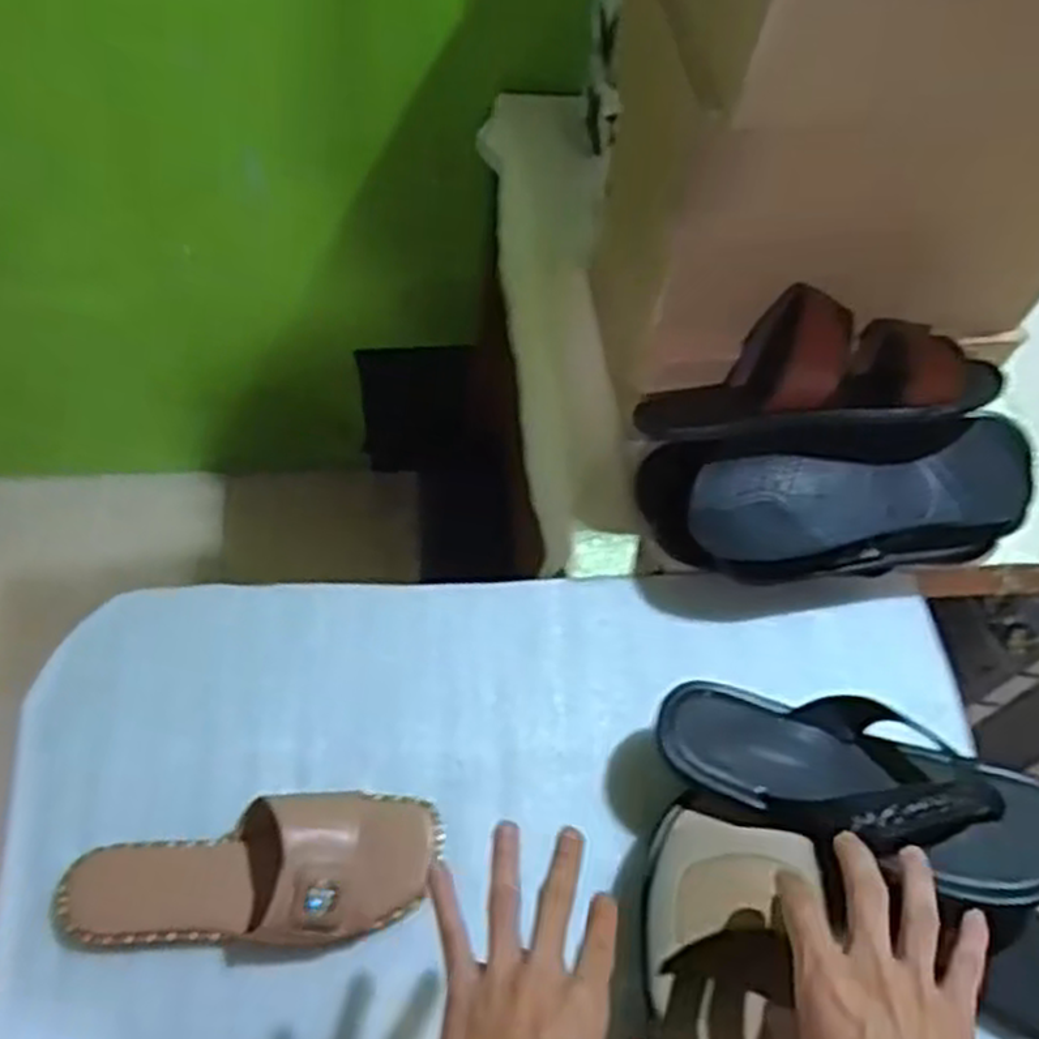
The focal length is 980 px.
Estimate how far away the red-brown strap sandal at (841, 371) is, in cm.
75.1
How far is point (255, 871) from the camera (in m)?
0.607
